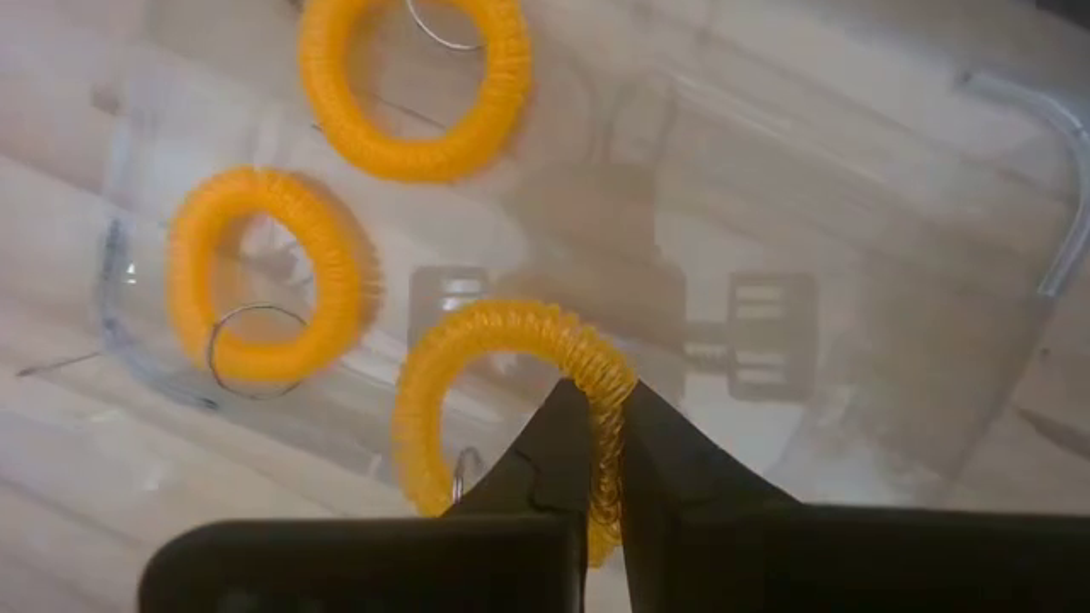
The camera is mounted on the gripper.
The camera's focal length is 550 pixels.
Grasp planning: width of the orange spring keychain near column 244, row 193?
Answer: 2.0 in
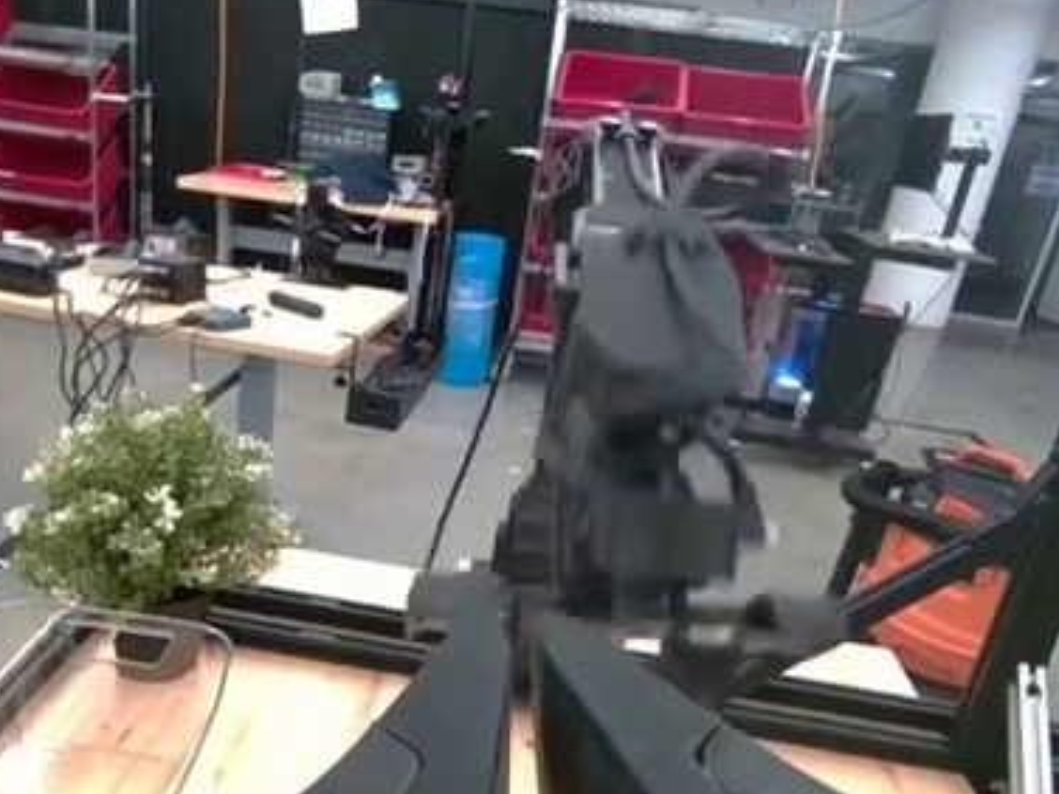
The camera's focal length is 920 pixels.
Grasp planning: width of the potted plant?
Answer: 7.0 in
